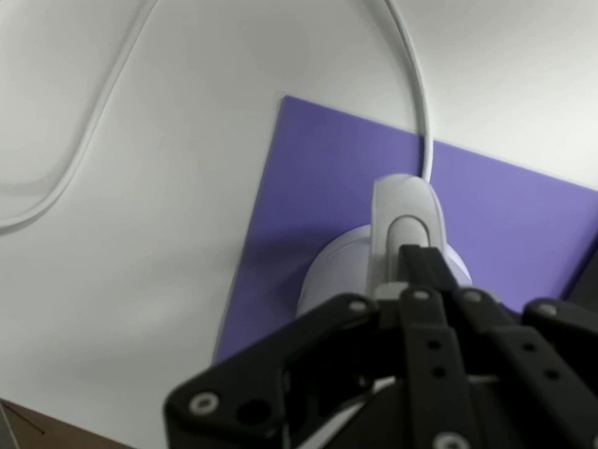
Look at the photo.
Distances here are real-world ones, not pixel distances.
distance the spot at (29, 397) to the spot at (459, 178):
41.4 cm
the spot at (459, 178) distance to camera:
32.9 cm
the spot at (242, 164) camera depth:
35.1 cm
